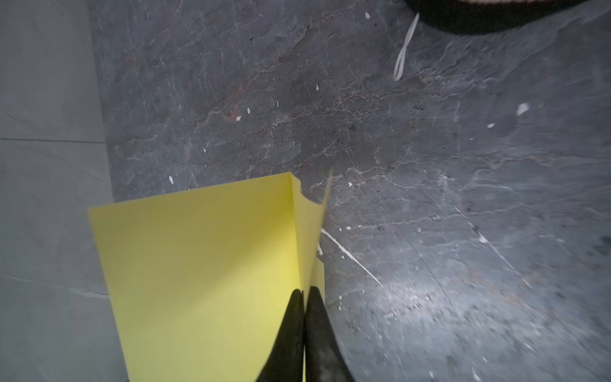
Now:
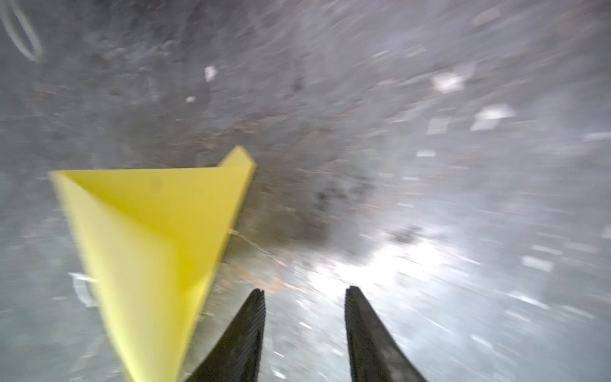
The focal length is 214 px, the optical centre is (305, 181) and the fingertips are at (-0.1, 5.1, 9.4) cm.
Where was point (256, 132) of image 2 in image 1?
[552, 166]
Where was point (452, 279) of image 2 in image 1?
out of view
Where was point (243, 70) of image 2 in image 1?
[562, 113]
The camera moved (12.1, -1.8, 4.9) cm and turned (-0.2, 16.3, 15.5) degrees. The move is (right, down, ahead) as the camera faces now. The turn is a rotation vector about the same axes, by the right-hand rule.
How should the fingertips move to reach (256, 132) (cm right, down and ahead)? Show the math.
In image 1: (552, 166)
Lens distortion: small
Corrected for the turn = (552, 166) rotated by (0.2, -16.3, -15.5) degrees = (434, 124)
Parallax in x = 434 − 256 = 178 px
Pixels from centre = 434 − 305 = 129 px
Depth = (focal length × move right − pixels from centre × move ahead) / parallax = (214 × 12.1 − 129 × 4.9) / 178 = (2589.4 − 632.1) / 178 = 1957.3 / 178 = 11.0 cm
Right of the camera ≈ -2.5 cm
Down from the camera ≈ -2.3 cm
From the fingertips = (right, down, depth) − fingertips = (-2.5, -2.3, 11.0) − (-0.1, 5.1, 9.4) = (-2.4, -7.4, 1.6) cm
Between the fingers? no
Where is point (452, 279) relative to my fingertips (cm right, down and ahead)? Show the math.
In image 1: out of view, so can't triangulate
Estimated depth ≈ 11.2 cm
Right of the camera ≈ 7.8 cm
Down from the camera ≈ 4.9 cm
From the fingertips = (right, down, depth) − fingertips = (7.8, 4.9, 11.2) − (-0.1, 5.1, 9.4) = (7.9, -0.2, 1.8) cm
Between the fingers? no
